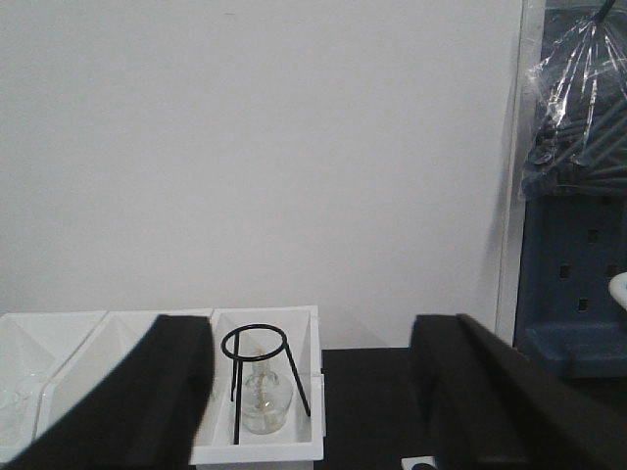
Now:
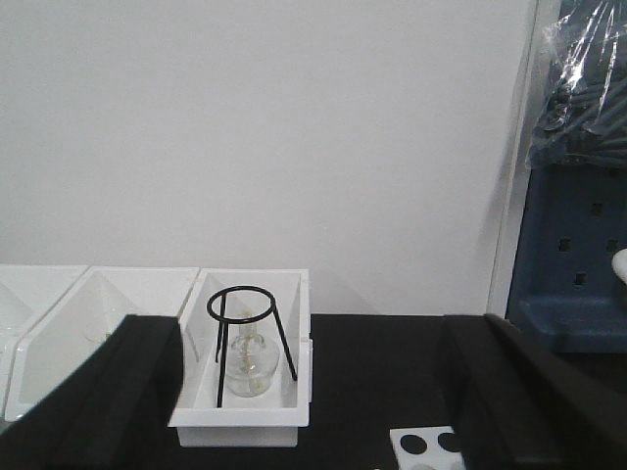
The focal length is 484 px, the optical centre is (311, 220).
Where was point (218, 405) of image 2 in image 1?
[235, 443]
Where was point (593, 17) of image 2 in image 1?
[571, 58]
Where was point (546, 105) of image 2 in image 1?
[534, 140]
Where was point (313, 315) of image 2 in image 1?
[324, 351]
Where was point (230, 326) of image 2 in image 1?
[244, 364]
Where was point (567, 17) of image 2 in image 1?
[548, 59]
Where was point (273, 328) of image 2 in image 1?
[286, 365]
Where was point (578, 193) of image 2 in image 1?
[573, 221]
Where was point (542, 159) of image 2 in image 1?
[534, 191]
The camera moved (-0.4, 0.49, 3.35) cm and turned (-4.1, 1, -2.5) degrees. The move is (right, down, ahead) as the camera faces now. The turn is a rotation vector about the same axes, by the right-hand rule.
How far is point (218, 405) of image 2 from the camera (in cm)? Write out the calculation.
Same point in image 1: (235, 443)
Lens distortion: small
Corrected for the turn = (235, 443) rotated by (4.1, -1, 2.5) degrees = (220, 399)
Shift in y = 399 − 405 = -6 px, too small to triangulate
Depth by eye ≈ 56.2 cm
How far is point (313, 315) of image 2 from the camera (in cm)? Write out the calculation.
Same point in image 1: (324, 351)
Lens distortion: small
Corrected for the turn = (324, 351) rotated by (4.1, -1, 2.5) degrees = (311, 315)
Shift in x = 311 − 313 = -2 px, too small to triangulate
Depth by eye ≈ 79.4 cm
